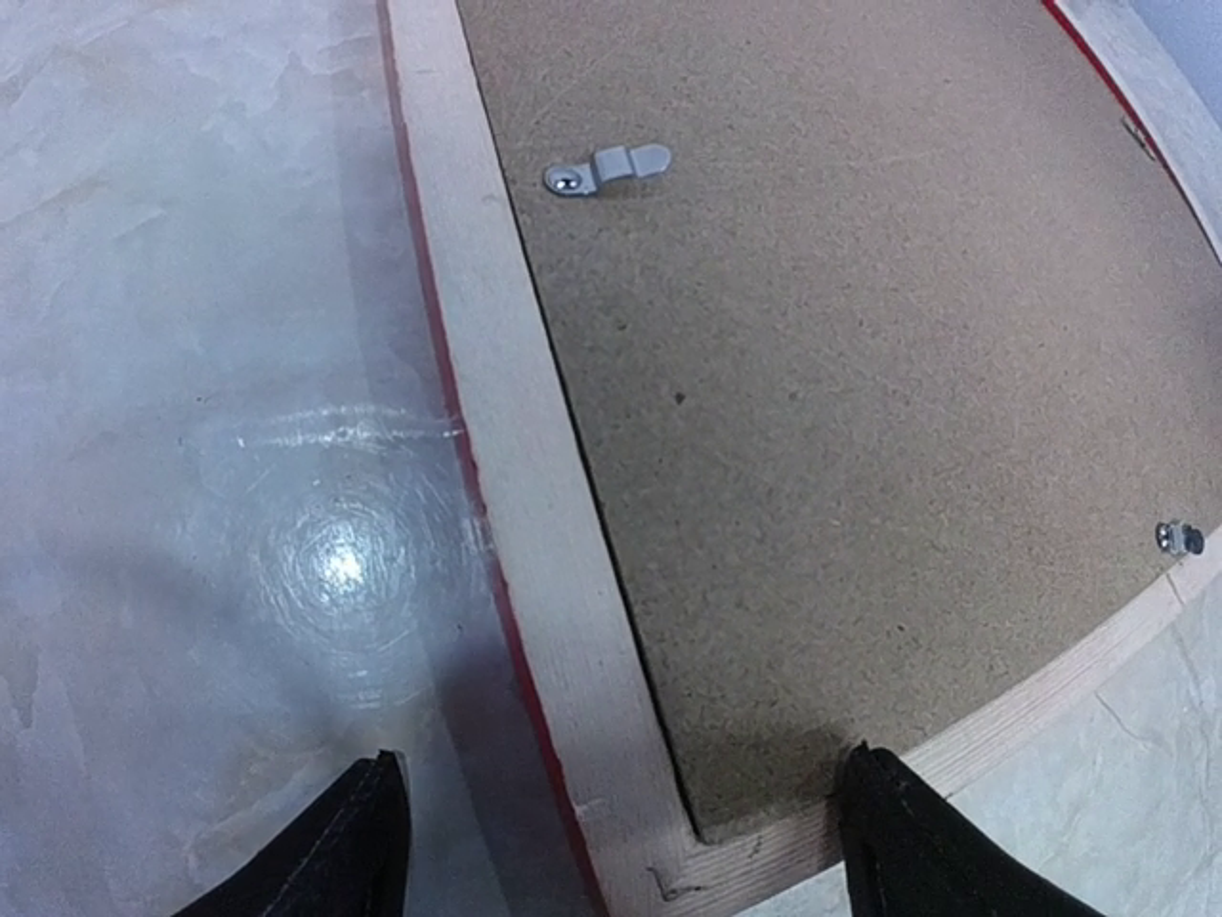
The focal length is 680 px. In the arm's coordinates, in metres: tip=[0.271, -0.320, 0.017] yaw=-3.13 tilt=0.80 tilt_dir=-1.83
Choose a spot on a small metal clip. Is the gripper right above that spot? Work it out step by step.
Small metal clip: at (613, 163)
Spot straight below the gripper: (611, 788)
Gap right in the picture: about 0.002 m
Gap up in the picture: about 0.119 m
Picture right, in the arm's axes = (cos(yaw), sin(yaw)) = (cos(-3.13), sin(-3.13)) = (-1.000, -0.012)
Picture up, in the arm's axes = (-sin(yaw), cos(yaw)) = (0.012, -1.000)
Move = gap right * picture right + gap up * picture up = 0.002 * (-1.000, -0.012) + 0.119 * (0.012, -1.000) = (-0.001, -0.119) m
Target = tip + move = (0.271, -0.320) + (-0.001, -0.119) = (0.270, -0.439) m
Length of the move = sqrt((-0.001)^2 + (-0.119)^2) = 0.119 m
Lined up (within 0.02 m)? 0.119 >= 0.02, so no
